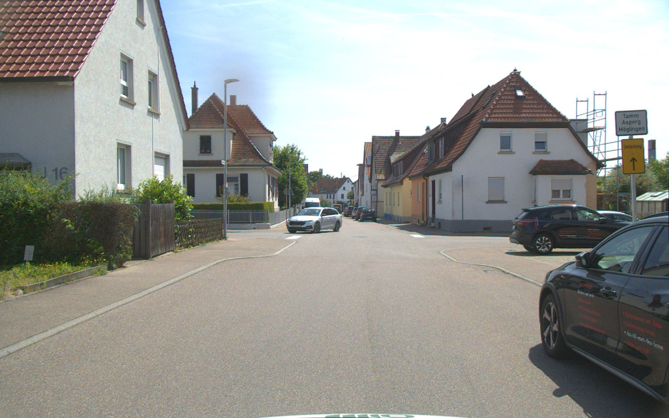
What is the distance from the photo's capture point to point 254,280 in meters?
11.6

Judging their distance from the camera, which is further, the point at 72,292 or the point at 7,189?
the point at 7,189

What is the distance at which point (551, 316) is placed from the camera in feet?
20.5

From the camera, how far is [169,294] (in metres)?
9.83

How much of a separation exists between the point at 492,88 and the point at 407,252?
75.2 feet

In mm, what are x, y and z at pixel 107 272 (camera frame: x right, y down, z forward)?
(-4870, 1335, 11768)

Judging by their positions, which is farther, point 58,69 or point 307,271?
point 58,69

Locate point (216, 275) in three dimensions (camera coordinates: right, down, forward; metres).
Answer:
(-2.78, 1.49, 12.66)

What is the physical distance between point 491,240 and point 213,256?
47.5ft

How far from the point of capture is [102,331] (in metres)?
6.93

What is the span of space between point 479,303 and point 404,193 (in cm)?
4482

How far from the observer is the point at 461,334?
6.94 metres

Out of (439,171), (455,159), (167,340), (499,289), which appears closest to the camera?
(167,340)

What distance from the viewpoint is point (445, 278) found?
12462 millimetres

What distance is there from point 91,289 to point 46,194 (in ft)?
11.6

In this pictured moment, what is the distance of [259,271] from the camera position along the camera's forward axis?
13.4 meters

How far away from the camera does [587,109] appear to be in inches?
1491

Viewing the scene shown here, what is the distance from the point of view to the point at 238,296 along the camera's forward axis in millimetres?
9569

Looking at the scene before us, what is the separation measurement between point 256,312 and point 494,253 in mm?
13102

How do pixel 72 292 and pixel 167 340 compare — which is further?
pixel 72 292

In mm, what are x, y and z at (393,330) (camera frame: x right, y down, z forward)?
(680, 1491, 7069)

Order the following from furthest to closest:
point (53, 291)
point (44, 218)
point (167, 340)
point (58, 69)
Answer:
point (58, 69) → point (44, 218) → point (53, 291) → point (167, 340)

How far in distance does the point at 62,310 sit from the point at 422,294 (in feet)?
19.2
